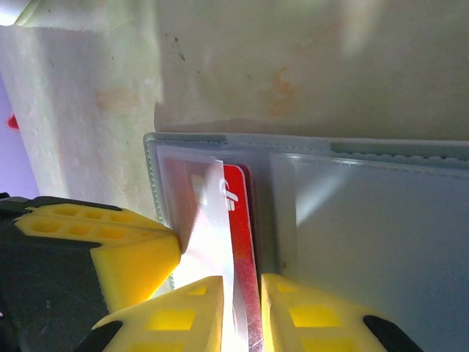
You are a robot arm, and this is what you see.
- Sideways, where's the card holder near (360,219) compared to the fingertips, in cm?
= 3.1 right
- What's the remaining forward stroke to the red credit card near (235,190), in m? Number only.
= 0.013
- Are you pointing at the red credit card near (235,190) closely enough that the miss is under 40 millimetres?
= yes
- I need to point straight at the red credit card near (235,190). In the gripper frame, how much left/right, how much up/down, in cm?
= 0.2 left, then 2.9 up
